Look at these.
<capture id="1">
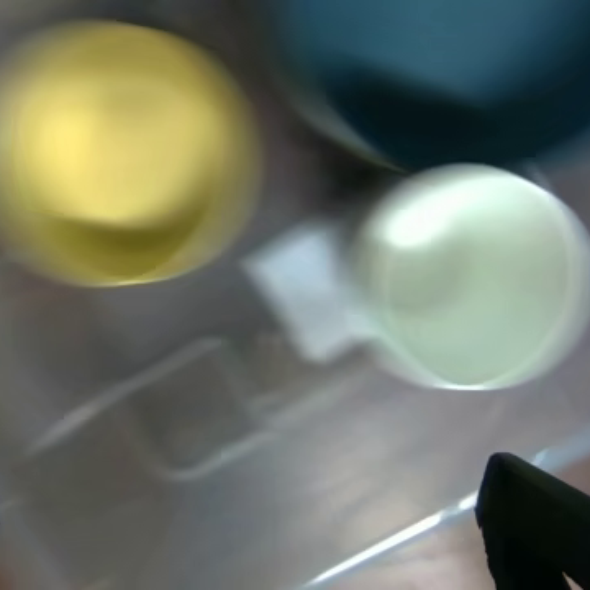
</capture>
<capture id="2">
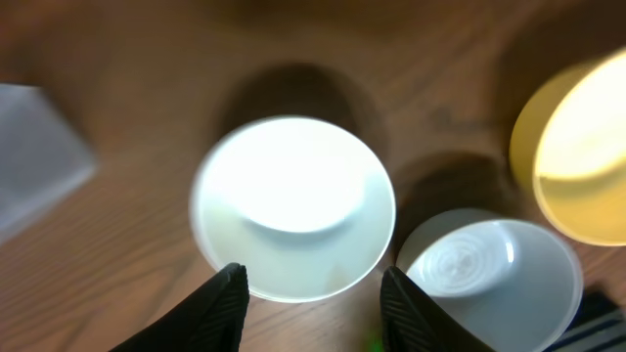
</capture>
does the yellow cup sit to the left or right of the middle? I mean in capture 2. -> right
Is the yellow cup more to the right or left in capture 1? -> left
